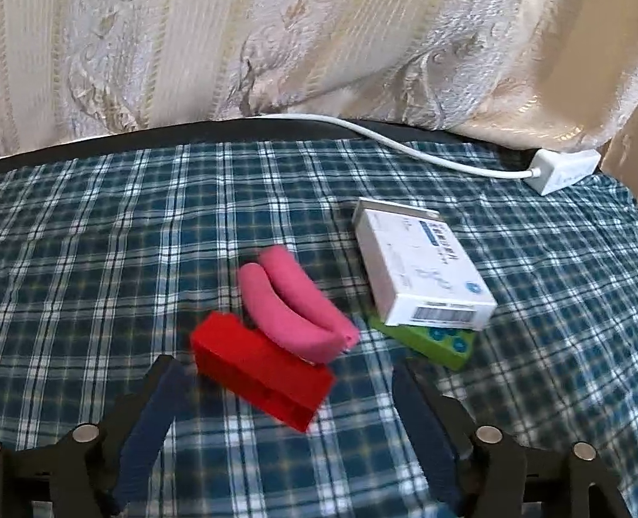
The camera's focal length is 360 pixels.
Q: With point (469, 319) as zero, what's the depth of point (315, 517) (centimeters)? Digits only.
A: -5.3
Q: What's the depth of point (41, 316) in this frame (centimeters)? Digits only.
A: 16.9
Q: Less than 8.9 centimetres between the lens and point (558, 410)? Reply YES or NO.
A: NO
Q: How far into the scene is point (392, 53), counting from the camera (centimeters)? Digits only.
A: 28.1
